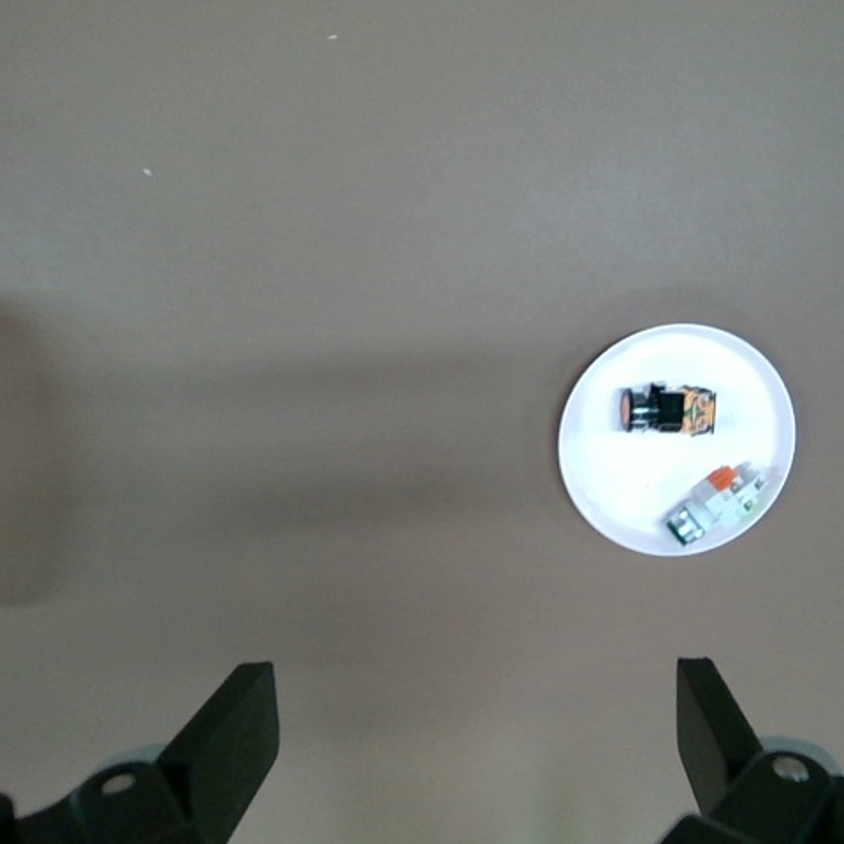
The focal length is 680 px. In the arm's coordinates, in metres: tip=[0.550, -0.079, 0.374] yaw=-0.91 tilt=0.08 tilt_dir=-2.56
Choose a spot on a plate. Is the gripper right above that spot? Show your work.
Plate: at (619, 484)
Spot straight below the gripper: (505, 405)
Gap right in the picture ≈ 0.090 m
Gap up in the picture ≈ -0.065 m
Picture right, in the arm's axes = (cos(yaw), sin(yaw)) = (cos(-0.91), sin(-0.91)) = (0.614, -0.790)
Picture up, in the arm's axes = (-sin(yaw), cos(yaw)) = (0.790, 0.614)
Move = gap right × picture right + gap up × picture up = 0.090 × (0.614, -0.790) + (-0.065) × (0.790, 0.614) = (0.004, -0.111) m
New position = tip + move = (0.550, -0.079) + (0.004, -0.111) = (0.554, -0.190) m
Length of the move = √(0.004² + (-0.111)²) = 0.111 m
Lined up (within 0.02 m)? 0.111 ≥ 0.02, so no
